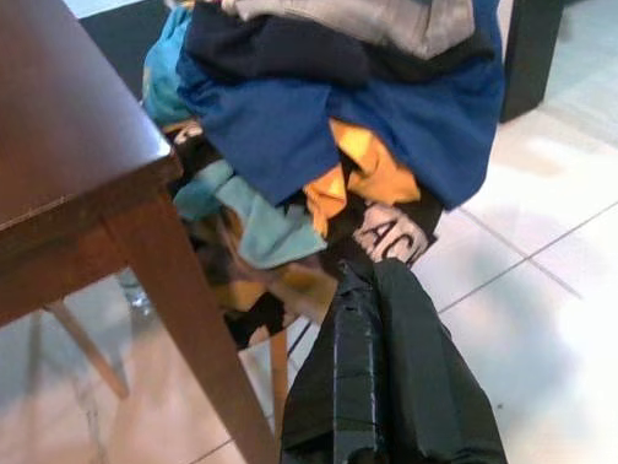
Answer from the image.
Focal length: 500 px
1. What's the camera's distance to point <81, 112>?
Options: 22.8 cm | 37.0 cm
37.0 cm
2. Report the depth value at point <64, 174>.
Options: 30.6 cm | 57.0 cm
30.6 cm
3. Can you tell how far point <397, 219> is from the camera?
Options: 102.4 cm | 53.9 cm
53.9 cm
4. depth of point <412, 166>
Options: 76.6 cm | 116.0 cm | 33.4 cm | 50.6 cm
50.6 cm
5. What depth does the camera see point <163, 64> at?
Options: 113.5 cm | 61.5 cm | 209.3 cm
61.5 cm
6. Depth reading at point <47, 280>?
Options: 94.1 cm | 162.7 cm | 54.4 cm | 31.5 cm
31.5 cm
